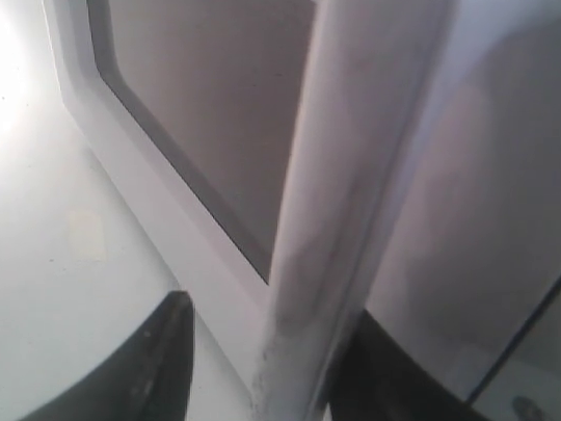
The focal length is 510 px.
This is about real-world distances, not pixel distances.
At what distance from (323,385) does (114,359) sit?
42 mm

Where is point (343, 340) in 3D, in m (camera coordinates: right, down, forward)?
(0.012, 0.025, 0.098)

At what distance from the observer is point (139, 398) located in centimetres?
7.4

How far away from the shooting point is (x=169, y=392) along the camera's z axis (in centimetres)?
9.5

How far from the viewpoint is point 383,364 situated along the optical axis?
0.290 feet

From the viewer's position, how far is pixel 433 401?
0.08 m

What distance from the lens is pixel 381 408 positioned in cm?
7.8

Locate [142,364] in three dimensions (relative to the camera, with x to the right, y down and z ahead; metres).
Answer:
(-0.023, 0.025, 0.084)

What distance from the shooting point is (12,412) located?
0.745 ft

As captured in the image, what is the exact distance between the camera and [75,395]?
2.97 inches

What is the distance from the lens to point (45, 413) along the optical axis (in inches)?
2.77

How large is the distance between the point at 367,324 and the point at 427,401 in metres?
0.03

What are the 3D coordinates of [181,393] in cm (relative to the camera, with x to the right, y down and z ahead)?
(-2.1, 3.8, 10.8)

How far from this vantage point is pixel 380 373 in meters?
0.09
